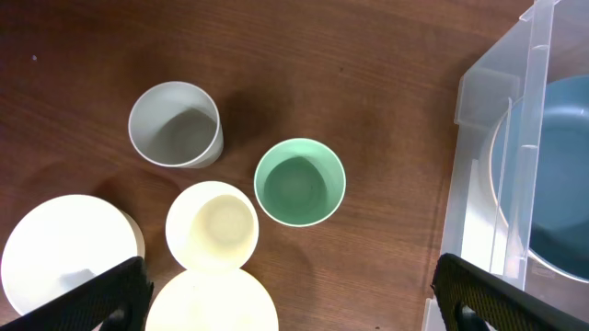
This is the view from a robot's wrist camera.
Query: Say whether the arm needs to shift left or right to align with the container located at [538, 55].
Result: Right.
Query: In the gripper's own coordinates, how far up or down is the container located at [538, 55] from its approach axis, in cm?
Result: Up 4.9 centimeters.
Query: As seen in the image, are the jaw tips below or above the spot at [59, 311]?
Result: Above.
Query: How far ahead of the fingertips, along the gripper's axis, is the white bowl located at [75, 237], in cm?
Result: 17.8 centimeters.
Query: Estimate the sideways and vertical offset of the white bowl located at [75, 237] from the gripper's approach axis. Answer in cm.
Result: Left 23.4 centimeters, down 13.5 centimeters.
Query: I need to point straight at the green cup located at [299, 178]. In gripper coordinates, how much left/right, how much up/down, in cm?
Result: Right 0.5 centimeters, down 8.9 centimeters.
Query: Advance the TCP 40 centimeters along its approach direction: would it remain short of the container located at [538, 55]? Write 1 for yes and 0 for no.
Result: 0
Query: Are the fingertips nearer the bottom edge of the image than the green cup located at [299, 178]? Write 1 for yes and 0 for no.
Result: 1.
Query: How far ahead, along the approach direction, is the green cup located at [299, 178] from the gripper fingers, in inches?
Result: 8.9 inches.
